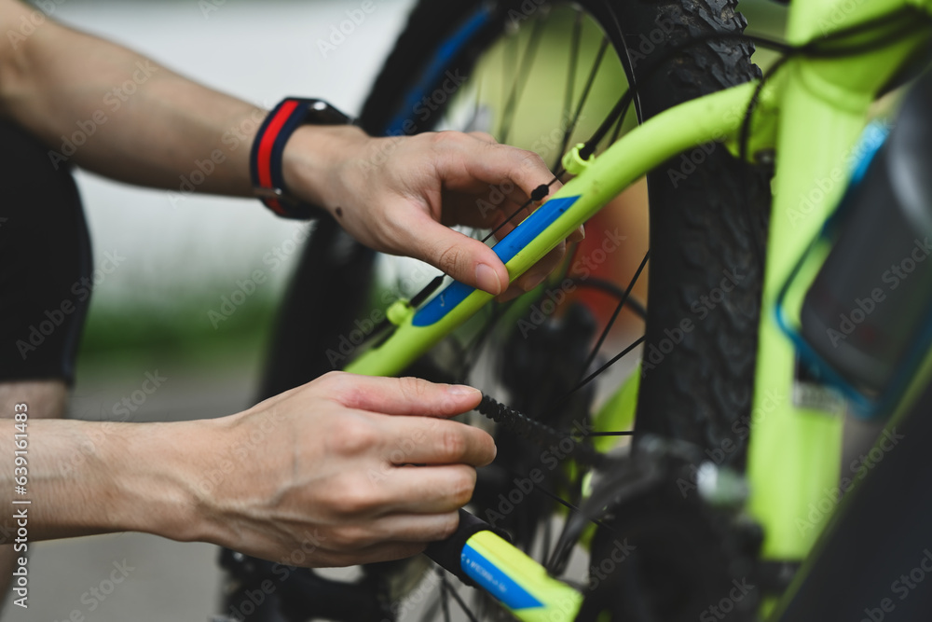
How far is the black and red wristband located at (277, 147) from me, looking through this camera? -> 591mm
